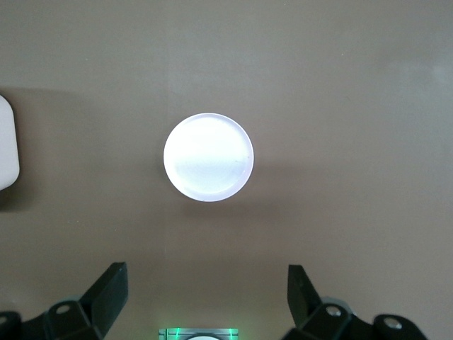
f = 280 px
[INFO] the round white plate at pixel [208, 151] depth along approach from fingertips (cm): 42
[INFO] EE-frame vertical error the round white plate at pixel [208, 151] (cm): 5 up
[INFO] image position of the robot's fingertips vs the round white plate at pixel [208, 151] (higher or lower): lower
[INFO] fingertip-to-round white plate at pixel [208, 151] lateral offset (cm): 3 to the left
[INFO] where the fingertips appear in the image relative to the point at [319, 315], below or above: above
